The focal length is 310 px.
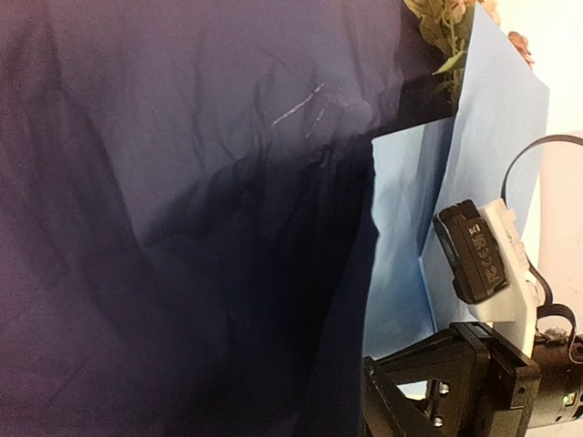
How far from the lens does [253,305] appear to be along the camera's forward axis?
0.469 ft

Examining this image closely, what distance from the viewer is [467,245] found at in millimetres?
140

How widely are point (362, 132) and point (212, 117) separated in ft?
0.335

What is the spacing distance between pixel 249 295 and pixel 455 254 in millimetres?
107

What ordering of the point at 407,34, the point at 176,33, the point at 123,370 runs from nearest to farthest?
the point at 123,370 → the point at 176,33 → the point at 407,34

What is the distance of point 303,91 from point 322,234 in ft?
0.269

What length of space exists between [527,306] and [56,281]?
21.1 centimetres

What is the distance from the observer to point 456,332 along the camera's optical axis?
6.17 inches

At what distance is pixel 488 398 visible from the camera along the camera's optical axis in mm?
109

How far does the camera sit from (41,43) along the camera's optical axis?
0.091 meters

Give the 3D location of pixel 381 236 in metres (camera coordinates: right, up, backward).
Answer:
(0.060, -0.014, -0.184)

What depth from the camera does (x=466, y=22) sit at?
0.242m

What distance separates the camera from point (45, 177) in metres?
0.095

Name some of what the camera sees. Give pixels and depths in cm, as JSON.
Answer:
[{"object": "navy paper", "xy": [182, 228], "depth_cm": 12.6}]

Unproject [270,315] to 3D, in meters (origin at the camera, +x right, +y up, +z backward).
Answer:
(-0.007, -0.051, -0.148)

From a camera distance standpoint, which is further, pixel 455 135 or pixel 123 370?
pixel 455 135

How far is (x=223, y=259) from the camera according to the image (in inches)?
5.36

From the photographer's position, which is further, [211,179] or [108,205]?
[211,179]
